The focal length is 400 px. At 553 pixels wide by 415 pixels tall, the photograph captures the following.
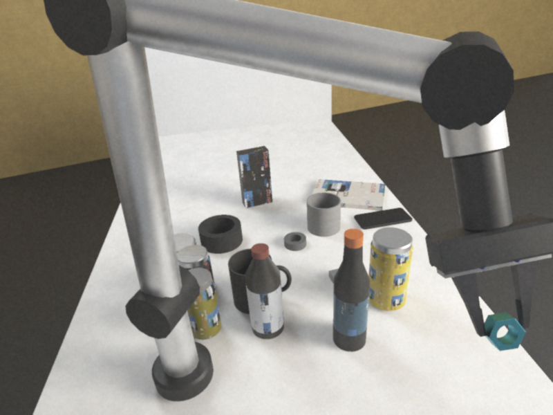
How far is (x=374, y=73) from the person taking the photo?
0.362m

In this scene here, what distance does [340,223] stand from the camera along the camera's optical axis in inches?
40.58

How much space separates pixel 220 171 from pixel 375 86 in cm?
106.4

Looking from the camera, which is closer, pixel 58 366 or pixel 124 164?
pixel 124 164

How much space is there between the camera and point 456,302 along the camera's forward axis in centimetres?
79.0

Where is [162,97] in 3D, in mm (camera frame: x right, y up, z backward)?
(-482, 465, -1688)

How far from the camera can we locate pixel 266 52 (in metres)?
0.365

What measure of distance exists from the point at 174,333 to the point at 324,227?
509 millimetres

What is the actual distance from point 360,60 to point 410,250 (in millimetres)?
454

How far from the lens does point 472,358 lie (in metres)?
0.676

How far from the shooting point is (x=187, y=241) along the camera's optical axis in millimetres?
974

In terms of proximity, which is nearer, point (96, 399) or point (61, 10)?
point (61, 10)

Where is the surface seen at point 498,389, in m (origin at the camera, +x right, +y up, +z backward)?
(0.349, -0.285, -0.625)

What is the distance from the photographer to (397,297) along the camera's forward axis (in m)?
0.758

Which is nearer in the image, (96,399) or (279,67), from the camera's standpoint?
(279,67)

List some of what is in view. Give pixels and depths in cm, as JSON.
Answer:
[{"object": "nut", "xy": [511, 335], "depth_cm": 41.0}, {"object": "jar", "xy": [204, 307], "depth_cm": 70.4}, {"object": "bottle", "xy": [351, 295], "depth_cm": 63.7}]

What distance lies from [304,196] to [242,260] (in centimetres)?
43.6

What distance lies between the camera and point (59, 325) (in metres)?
1.643
